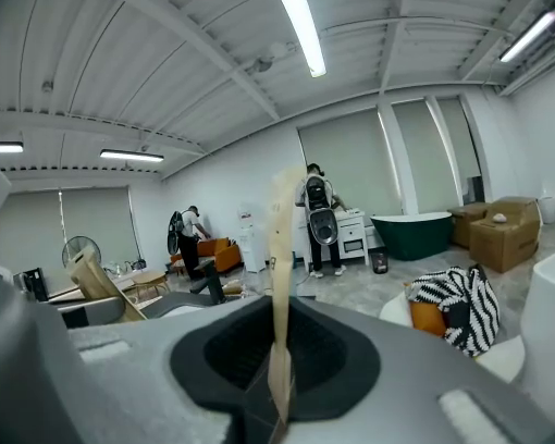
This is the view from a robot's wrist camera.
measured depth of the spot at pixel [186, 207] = 4.1 metres.
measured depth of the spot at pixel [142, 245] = 3.6 metres.
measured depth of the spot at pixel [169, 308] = 0.6 metres.
